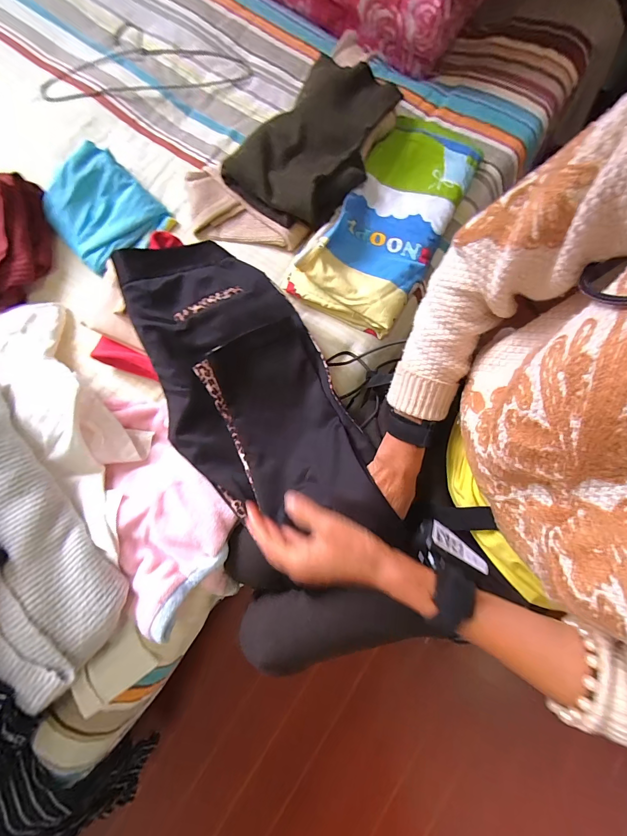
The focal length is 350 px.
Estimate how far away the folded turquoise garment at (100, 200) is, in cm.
56.8
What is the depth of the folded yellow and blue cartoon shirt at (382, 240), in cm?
57.1
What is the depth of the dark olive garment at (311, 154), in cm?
57.9
